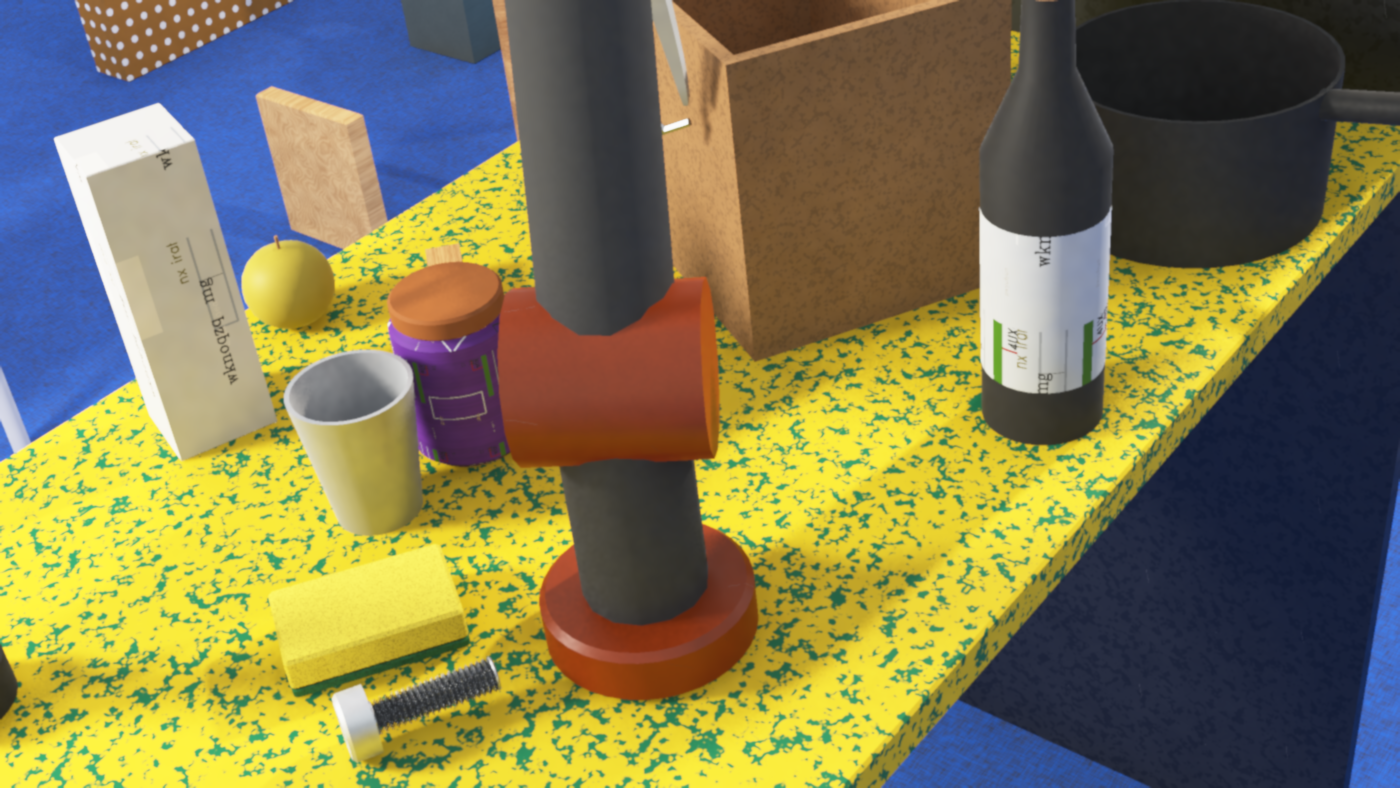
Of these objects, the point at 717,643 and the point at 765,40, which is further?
the point at 765,40

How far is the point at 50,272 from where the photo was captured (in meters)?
3.215

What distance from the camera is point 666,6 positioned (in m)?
1.047

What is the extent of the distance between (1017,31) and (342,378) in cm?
76.8

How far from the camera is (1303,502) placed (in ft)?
5.452

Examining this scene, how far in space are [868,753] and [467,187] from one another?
702 millimetres

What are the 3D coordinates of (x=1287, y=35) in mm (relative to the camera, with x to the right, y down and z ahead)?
(431, -263, 1311)

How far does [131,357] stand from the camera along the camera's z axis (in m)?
1.195

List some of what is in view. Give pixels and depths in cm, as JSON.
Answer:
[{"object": "box", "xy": [168, 277], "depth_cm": 111.8}, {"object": "cup", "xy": [362, 449], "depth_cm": 105.2}]

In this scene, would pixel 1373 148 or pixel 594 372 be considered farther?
pixel 1373 148

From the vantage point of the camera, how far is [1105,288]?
41.88 inches

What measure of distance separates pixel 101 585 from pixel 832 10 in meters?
0.693

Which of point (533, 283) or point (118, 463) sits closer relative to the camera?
point (118, 463)

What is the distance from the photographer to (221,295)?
3.752ft

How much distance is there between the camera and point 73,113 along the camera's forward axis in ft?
12.344

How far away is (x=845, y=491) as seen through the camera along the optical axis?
3.574 ft

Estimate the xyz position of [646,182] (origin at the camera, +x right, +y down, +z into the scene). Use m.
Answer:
(-0.026, -0.101, 0.855)

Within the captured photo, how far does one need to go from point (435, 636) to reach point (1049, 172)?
0.430 meters
